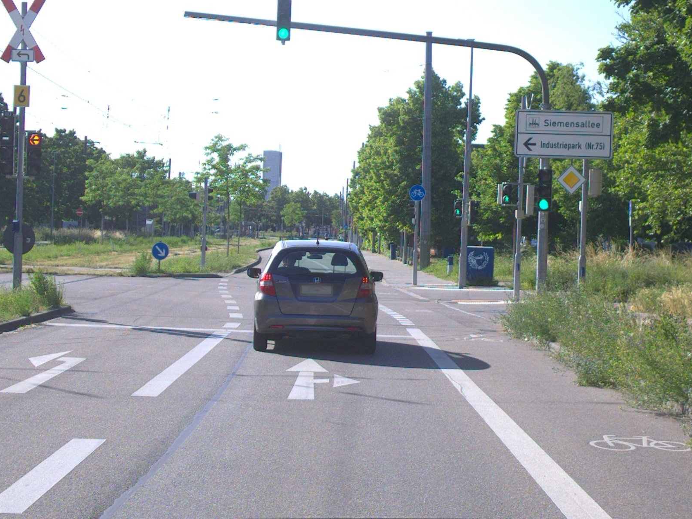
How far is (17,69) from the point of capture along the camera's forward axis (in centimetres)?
2723

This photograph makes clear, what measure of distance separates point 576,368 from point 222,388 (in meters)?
5.49

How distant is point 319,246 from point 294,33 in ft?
31.9

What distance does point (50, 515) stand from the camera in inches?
321

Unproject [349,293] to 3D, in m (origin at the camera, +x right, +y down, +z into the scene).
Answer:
(0.05, 0.43, 18.82)

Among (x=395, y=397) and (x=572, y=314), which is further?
(x=572, y=314)

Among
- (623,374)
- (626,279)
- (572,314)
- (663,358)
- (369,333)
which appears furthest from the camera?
(626,279)

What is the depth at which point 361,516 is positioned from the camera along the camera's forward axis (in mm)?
8332

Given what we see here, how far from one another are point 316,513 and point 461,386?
779cm

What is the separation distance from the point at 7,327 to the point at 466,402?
937cm

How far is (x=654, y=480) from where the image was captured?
32.1 feet

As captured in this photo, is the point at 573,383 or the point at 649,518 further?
the point at 573,383

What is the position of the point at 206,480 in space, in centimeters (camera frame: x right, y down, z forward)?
(-89, 140, 947)

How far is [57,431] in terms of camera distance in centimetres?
1154

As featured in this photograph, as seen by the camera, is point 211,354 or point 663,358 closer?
point 663,358

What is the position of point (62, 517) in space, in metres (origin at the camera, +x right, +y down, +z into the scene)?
(-1.55, 1.40, 8.12)

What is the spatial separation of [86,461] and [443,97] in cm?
6440

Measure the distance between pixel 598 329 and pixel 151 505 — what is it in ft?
39.5

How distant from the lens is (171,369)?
55.8 feet

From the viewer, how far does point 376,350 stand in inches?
766

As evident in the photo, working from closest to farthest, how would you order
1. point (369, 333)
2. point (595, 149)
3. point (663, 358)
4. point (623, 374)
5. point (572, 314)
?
1. point (663, 358)
2. point (623, 374)
3. point (369, 333)
4. point (572, 314)
5. point (595, 149)

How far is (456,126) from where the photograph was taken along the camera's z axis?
7975 cm

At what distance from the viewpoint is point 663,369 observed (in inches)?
551
